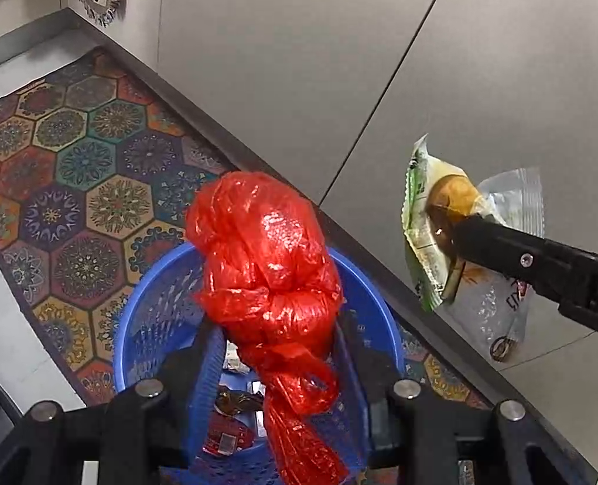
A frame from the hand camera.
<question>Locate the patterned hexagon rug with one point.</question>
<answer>(78, 183)</answer>
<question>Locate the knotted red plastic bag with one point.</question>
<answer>(266, 265)</answer>
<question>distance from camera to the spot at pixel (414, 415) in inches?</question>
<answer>2.5 in.</answer>
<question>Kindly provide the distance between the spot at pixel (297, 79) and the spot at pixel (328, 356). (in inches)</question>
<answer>15.5 in.</answer>
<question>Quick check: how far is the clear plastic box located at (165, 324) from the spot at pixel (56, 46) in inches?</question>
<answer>Clear plastic box not found.</answer>
